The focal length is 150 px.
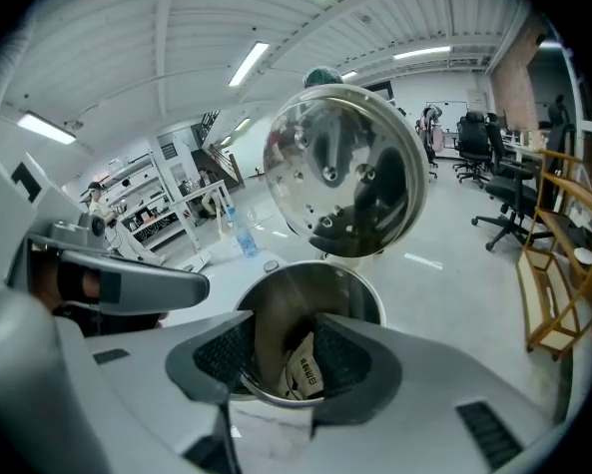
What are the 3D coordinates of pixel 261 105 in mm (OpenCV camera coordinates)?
(-1046, -4265, 3872)

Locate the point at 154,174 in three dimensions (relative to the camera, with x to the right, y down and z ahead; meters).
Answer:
(-3.139, -1.449, 2.406)

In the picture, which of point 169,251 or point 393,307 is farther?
point 169,251

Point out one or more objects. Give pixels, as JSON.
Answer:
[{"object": "lid", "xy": [346, 173]}, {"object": "tea bag", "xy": [301, 368]}]

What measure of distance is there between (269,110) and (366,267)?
17.457 feet

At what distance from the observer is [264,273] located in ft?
1.731

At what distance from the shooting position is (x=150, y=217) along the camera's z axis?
238.0cm

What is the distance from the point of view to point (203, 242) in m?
2.182

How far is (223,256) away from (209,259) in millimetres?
86

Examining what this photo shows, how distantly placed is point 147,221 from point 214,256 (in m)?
3.107

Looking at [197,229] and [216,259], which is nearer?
[216,259]

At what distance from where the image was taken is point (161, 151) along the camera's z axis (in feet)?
7.723

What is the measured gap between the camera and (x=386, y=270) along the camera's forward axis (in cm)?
90.0

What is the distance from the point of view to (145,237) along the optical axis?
257.4cm

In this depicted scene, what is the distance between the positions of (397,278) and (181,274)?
1050mm

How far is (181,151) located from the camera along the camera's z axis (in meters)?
4.084

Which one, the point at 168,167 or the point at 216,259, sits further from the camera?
the point at 168,167

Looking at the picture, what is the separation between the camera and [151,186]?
2372 mm
